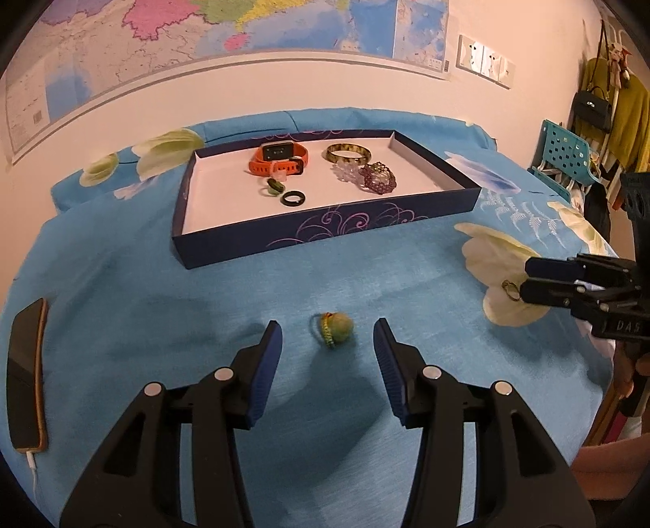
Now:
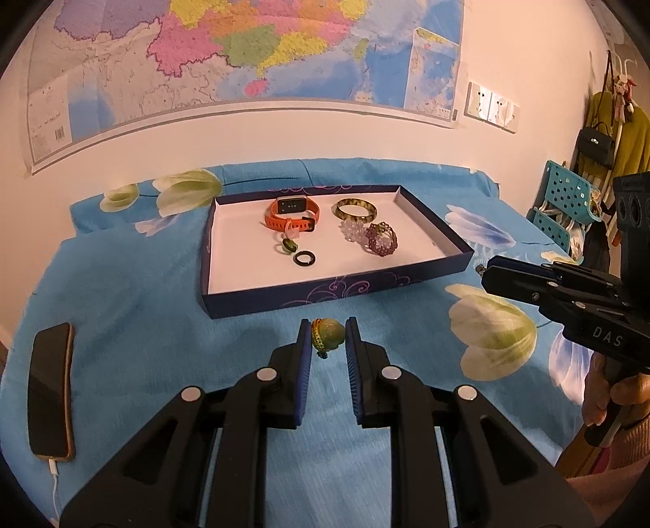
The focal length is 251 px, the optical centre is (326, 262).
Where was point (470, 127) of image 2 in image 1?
[463, 80]
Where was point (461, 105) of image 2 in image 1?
[452, 57]
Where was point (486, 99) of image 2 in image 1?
[478, 52]
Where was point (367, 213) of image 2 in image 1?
[360, 156]
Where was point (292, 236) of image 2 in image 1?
[278, 178]
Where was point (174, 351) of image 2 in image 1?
[145, 310]
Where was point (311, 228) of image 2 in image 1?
[299, 171]
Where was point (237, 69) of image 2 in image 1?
[216, 26]
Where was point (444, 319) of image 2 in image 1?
[457, 257]
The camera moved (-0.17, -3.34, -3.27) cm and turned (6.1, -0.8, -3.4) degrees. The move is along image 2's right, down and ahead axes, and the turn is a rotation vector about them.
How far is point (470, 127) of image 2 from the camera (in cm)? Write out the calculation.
In image 1: (463, 80)
Lens distortion: too large to triangulate
Estimated depth ≈ 47.1 cm
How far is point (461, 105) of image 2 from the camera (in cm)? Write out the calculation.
In image 1: (452, 57)
Lens distortion: too large to triangulate
Estimated depth ≈ 42.6 cm
